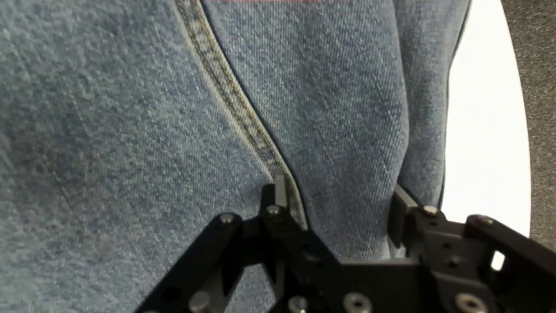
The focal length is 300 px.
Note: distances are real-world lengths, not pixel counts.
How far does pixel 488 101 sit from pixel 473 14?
0.069 metres

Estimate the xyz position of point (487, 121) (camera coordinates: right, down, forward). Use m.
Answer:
(0.174, -0.028, 0.243)

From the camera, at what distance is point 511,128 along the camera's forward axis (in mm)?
254

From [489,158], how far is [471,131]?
3.5 cm

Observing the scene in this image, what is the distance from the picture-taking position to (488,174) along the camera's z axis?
255 millimetres

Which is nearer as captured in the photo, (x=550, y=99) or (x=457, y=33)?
(x=457, y=33)

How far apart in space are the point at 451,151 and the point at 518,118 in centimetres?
7.8

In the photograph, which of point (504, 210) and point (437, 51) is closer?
point (437, 51)

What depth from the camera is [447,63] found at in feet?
0.623

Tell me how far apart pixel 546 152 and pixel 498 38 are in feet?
4.505

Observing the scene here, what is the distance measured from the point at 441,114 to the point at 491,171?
10.9cm

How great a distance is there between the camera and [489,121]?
0.243m

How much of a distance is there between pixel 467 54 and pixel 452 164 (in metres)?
0.084

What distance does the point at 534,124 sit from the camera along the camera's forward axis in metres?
1.178

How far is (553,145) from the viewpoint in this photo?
1219 millimetres

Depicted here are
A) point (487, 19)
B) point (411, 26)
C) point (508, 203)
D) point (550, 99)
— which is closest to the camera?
point (411, 26)

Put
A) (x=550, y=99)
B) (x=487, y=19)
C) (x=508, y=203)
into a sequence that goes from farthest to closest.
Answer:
(x=550, y=99)
(x=508, y=203)
(x=487, y=19)

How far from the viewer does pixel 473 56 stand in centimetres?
22.5

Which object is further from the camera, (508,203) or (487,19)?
(508,203)

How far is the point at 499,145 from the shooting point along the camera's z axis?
0.830ft

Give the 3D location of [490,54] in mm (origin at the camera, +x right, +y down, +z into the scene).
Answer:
(168, -79, 230)

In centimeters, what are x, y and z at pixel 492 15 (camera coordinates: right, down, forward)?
(16.6, -10.6, 22.5)

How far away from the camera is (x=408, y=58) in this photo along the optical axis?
0.177 metres
